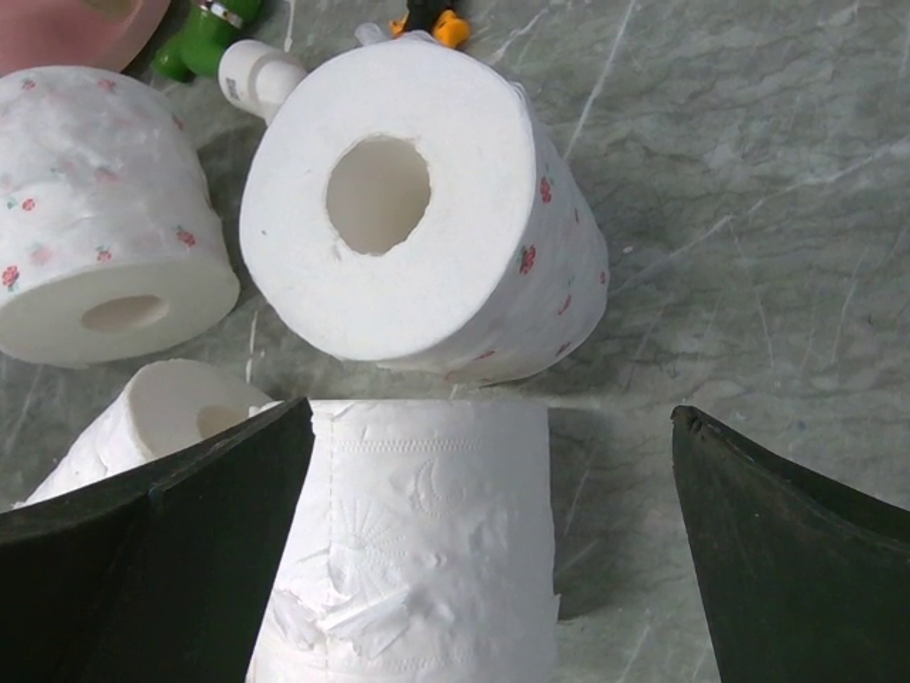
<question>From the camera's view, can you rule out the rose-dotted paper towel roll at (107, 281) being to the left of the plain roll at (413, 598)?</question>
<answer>no</answer>
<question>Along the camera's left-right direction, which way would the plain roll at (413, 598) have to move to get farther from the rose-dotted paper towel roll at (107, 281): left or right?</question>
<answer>right</answer>
